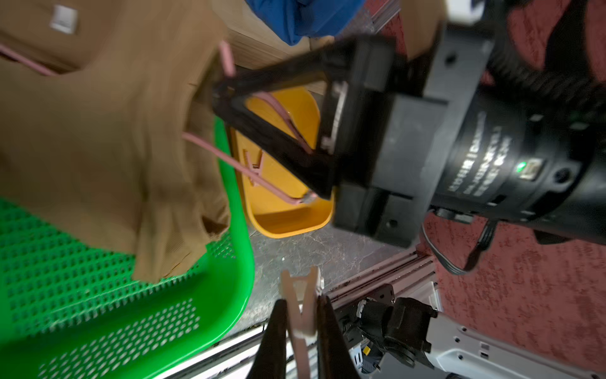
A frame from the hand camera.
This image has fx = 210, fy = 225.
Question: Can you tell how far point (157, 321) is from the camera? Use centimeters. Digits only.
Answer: 23.3

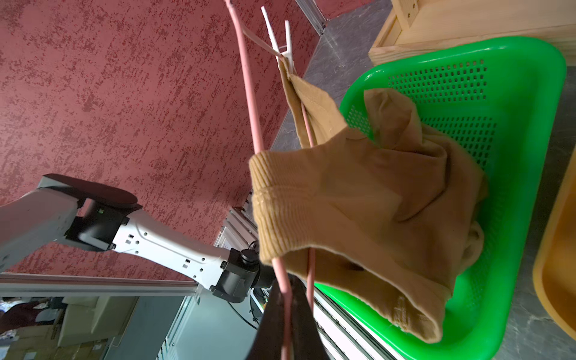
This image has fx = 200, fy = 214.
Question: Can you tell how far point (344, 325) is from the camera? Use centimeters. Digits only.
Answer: 35.8

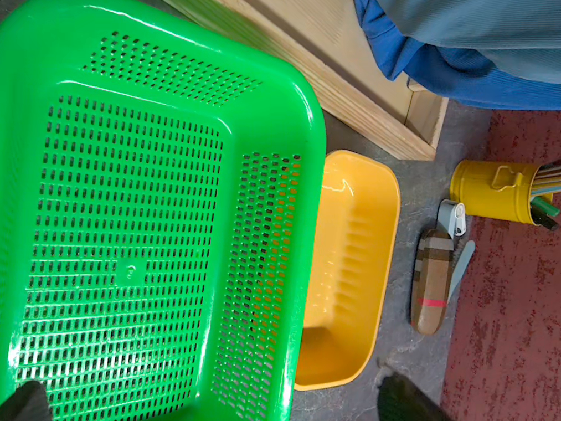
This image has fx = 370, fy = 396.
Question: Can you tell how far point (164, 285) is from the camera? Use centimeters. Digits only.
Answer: 35.4

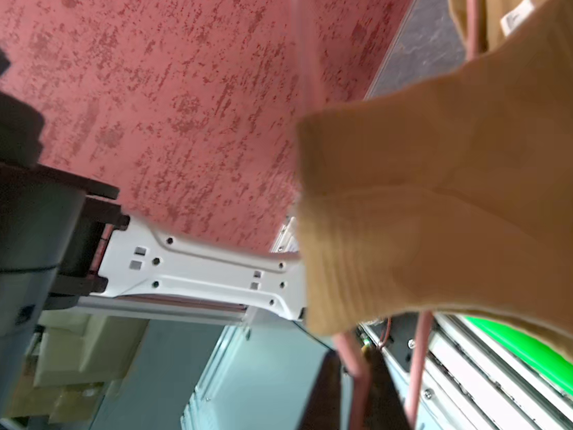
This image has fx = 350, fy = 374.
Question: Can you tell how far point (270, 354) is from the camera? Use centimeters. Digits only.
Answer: 69.6

